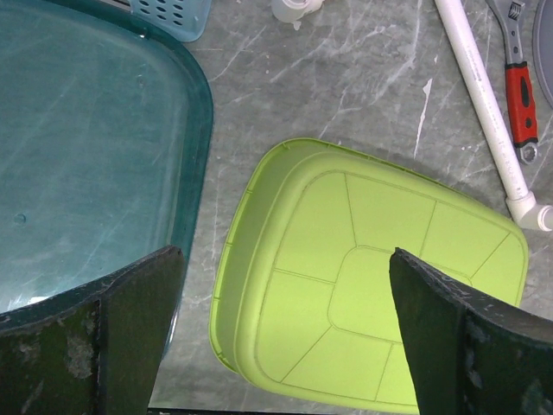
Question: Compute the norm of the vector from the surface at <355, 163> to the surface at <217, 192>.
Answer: About 5.8 inches.

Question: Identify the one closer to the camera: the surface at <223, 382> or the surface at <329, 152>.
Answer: The surface at <329, 152>.

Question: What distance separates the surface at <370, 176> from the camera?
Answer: About 13.8 inches.

